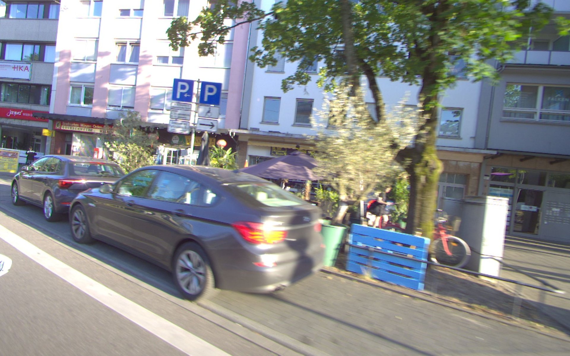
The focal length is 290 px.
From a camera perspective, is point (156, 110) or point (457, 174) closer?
point (457, 174)

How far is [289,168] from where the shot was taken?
23.0ft

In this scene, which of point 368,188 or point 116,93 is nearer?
point 368,188

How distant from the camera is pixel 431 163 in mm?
5527

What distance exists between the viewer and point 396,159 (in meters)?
5.91

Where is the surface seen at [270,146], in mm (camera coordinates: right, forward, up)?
(-898, 16761, 2150)

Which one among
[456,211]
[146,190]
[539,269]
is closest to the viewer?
[146,190]

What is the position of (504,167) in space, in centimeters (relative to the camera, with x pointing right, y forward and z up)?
(1090, 1462, 91)

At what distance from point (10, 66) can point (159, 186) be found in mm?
36162

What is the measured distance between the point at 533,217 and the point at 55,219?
22902 millimetres

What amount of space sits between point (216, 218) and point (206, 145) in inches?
273

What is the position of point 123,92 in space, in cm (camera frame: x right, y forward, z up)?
(-1082, 1953, 600)

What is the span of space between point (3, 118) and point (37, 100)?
11.5 feet

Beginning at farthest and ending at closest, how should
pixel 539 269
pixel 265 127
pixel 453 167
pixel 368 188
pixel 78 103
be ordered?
pixel 78 103 > pixel 265 127 > pixel 453 167 > pixel 539 269 > pixel 368 188

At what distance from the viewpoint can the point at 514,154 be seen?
13.4 meters

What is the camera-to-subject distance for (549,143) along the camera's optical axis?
14.2 metres

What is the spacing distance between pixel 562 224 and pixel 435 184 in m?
13.6

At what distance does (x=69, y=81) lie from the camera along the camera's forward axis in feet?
66.8

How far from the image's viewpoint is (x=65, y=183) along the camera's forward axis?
6362 millimetres

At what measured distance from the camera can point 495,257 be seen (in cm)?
563

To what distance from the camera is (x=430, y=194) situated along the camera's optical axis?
5543 millimetres

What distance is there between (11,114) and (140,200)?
34616 mm
